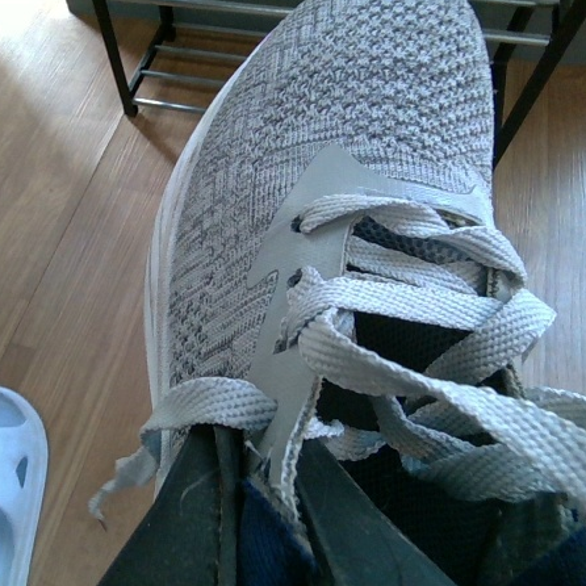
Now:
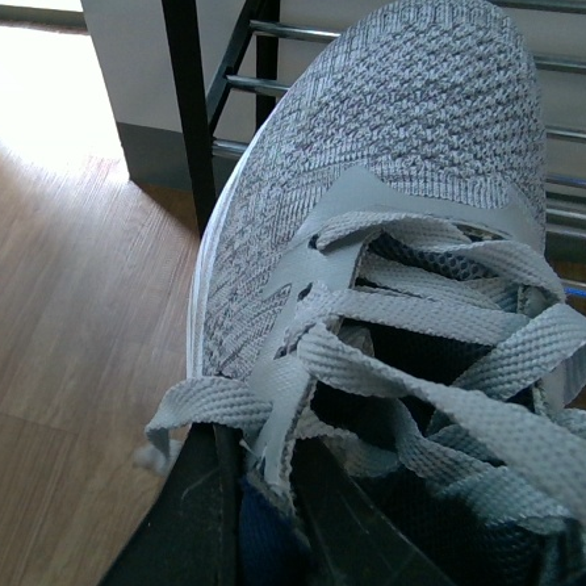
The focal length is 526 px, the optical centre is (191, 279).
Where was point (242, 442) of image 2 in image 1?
on the gripper
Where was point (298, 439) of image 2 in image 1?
on the gripper
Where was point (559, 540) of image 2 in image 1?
on the gripper
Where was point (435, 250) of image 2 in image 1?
moved
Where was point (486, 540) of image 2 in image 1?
on the gripper
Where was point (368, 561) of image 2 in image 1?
on the gripper
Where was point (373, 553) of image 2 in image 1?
on the gripper
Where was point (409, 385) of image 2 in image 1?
on the gripper
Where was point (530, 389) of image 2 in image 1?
on the gripper
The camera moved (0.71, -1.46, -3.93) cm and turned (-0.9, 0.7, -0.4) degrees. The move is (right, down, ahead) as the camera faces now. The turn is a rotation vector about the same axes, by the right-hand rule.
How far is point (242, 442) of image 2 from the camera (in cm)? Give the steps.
Match in image 1: it moves with the camera, so can't triangulate
Estimated depth ≈ 7.8 cm
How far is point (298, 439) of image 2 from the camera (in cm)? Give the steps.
Match in image 1: it moves with the camera, so can't triangulate
Estimated depth ≈ 7.8 cm
